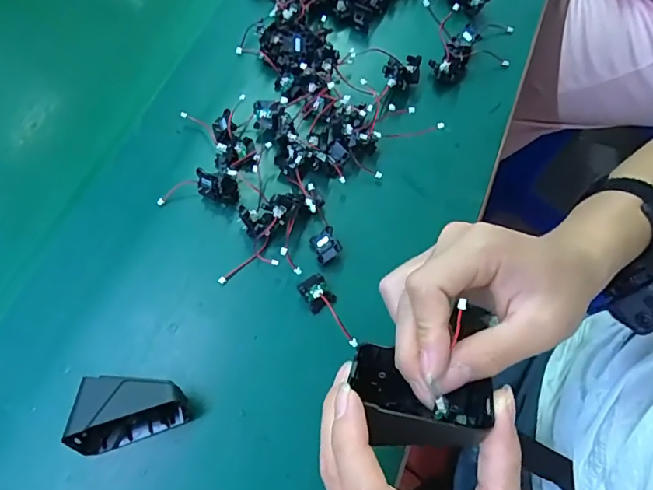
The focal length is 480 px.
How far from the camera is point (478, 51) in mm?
446

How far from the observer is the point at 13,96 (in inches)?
33.65

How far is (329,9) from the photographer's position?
46.0 centimetres

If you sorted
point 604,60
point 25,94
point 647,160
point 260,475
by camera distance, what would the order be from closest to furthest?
point 260,475
point 647,160
point 604,60
point 25,94

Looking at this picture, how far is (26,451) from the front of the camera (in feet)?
1.019

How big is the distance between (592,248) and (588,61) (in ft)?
1.428

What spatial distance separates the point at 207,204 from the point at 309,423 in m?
0.182

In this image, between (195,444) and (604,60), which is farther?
(604,60)

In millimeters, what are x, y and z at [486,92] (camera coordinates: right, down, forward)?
(146, -140, 442)

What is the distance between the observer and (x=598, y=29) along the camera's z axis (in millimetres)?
598

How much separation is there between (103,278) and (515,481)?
0.983ft

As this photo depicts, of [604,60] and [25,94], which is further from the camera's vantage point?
[25,94]

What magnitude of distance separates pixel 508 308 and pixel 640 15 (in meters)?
0.533

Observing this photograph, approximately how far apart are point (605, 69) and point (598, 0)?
8.5 centimetres

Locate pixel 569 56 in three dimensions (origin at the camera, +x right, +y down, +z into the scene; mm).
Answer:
(311, -241, 617)

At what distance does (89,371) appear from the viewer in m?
0.329

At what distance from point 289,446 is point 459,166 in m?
0.259

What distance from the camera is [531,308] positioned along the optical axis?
23.8 centimetres

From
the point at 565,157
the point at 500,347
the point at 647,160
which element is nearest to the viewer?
the point at 500,347

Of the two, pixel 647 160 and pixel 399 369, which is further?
pixel 647 160

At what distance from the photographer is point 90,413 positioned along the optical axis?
283 mm

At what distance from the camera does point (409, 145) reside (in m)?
0.417

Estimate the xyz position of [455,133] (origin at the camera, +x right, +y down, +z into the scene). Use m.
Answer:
(0.112, -0.097, 0.420)
